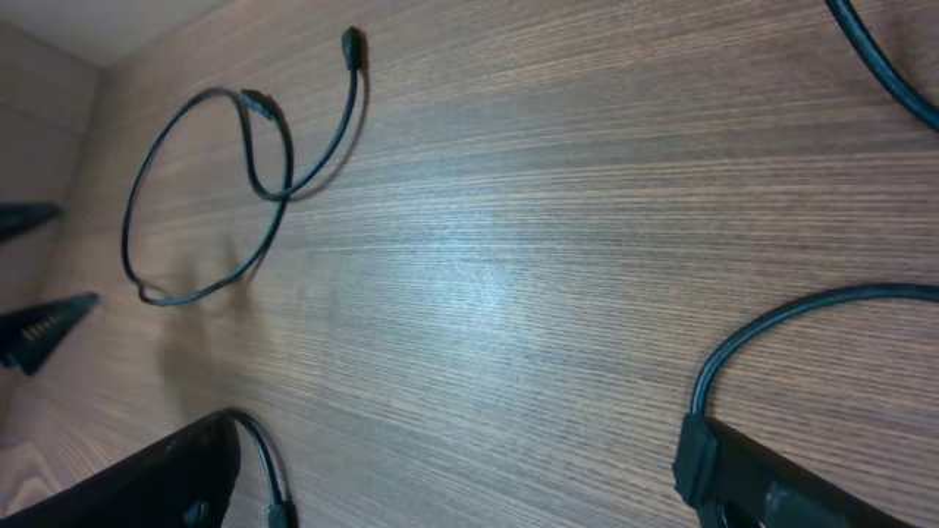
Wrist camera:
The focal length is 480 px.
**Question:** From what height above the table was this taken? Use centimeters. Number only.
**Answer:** 22.1

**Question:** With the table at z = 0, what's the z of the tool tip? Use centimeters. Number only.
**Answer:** 13.8

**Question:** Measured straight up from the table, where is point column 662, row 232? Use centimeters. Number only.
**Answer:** 0.0

